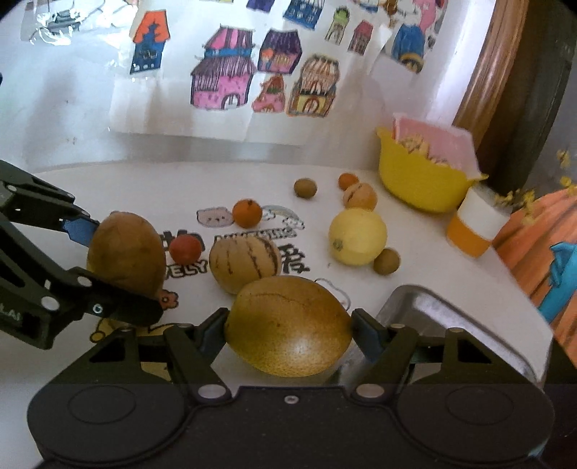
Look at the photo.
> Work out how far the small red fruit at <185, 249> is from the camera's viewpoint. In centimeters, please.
around 19.2 cm
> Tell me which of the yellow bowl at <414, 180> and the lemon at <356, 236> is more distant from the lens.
the yellow bowl
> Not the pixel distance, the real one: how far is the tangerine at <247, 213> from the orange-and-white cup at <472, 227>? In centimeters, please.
around 32.4 cm
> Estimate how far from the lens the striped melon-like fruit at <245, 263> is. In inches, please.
around 6.6 in
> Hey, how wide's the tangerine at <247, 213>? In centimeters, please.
around 2.9 cm
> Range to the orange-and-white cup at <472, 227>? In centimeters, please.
around 33.8 cm
